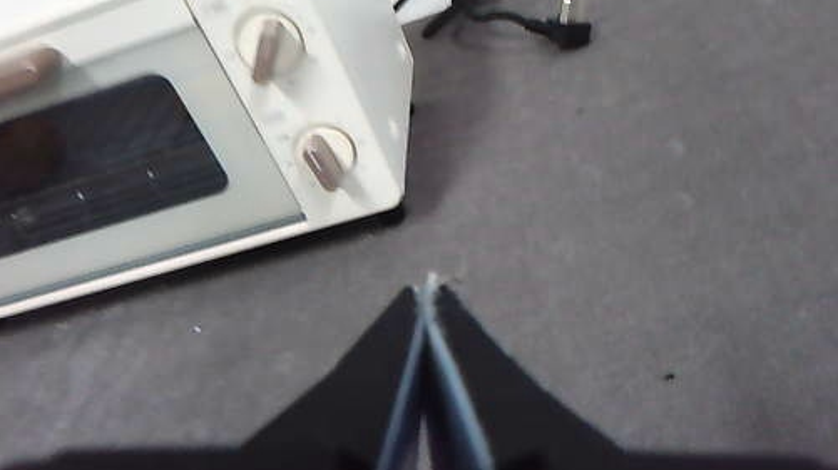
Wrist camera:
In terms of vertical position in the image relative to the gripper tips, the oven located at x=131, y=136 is further up.
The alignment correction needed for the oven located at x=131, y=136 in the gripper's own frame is 17 cm left and 8 cm down.
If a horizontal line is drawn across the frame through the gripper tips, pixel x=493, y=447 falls below it.
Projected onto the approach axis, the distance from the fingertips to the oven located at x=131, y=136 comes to 31 cm.
